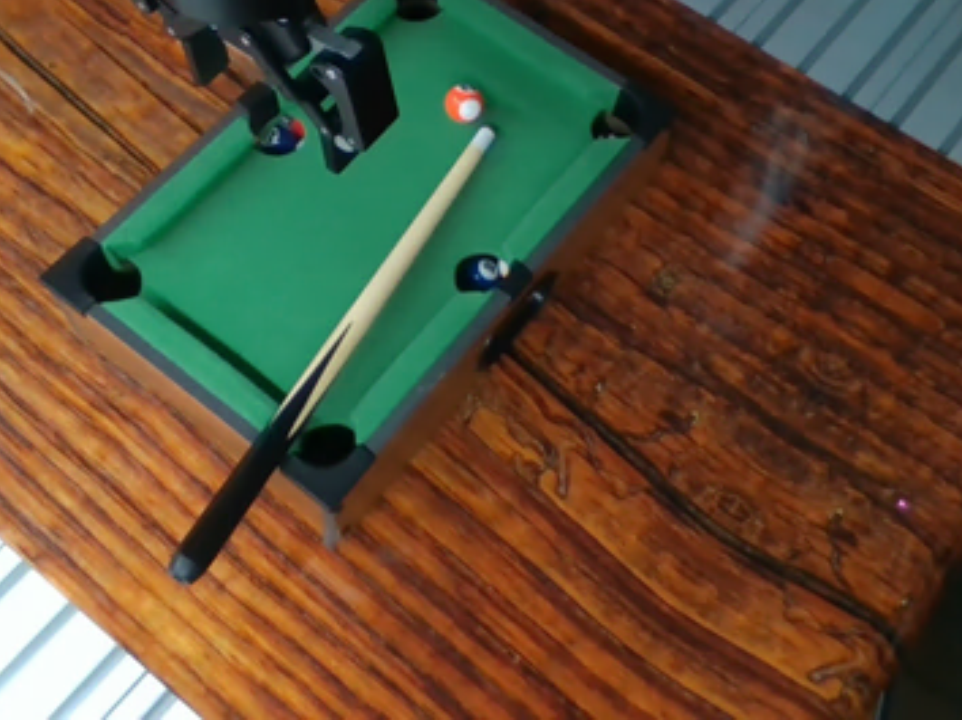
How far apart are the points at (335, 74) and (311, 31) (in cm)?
2.5
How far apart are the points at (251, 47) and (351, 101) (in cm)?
5.2
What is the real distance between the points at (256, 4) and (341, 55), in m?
0.041
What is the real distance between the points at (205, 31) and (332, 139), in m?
0.093
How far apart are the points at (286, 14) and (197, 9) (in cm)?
3.7
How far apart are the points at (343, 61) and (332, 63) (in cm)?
0.6
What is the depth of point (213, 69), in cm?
65.5
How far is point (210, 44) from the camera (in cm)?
64.2
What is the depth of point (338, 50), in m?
0.538
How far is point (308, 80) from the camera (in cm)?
57.6
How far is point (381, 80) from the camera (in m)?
0.564
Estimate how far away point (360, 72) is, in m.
0.548
